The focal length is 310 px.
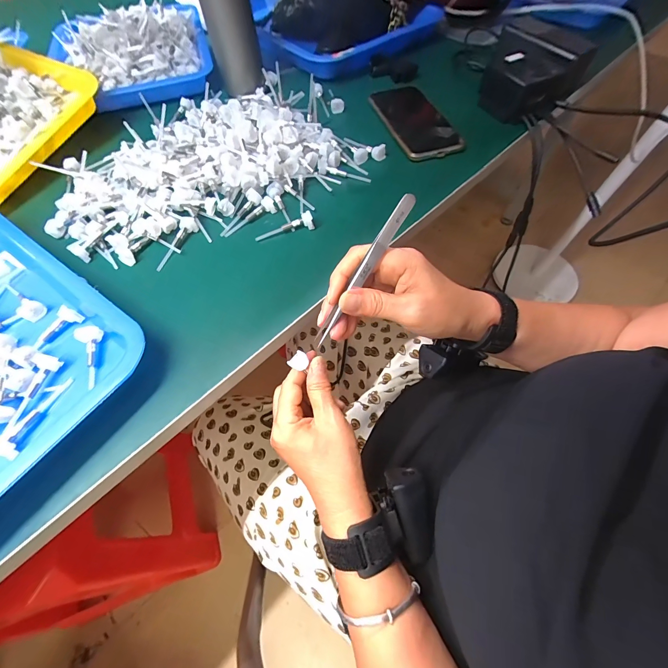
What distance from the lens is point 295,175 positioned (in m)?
0.368

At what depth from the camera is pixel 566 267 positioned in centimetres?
113.7

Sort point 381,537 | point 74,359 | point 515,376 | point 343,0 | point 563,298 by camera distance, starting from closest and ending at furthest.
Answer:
point 381,537 < point 74,359 < point 515,376 < point 343,0 < point 563,298

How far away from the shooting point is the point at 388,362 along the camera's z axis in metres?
0.488

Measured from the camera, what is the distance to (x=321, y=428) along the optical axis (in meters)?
0.257

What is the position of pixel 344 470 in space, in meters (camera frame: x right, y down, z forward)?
(0.008, 0.106, 0.243)

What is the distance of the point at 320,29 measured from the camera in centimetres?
54.1

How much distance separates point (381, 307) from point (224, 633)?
996mm

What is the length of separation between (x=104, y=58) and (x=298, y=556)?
0.763 meters

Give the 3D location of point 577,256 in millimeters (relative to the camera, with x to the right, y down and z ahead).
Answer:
(891, -283, 1142)

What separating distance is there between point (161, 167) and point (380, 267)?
0.301m

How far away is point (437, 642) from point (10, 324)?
0.454 metres

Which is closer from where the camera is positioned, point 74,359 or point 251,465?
point 74,359

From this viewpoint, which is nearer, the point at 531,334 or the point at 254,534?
the point at 531,334

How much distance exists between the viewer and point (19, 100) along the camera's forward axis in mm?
401

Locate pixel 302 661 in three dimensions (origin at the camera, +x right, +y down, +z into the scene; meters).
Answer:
(-0.074, 0.770, 0.733)

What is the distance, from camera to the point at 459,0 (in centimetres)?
56.1

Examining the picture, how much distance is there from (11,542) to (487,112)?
0.658m

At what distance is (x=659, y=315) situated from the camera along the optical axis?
0.284 meters

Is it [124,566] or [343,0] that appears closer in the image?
[343,0]

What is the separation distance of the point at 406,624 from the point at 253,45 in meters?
0.684

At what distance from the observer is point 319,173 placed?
15.11 inches

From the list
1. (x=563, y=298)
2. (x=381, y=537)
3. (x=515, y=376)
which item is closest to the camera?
(x=381, y=537)
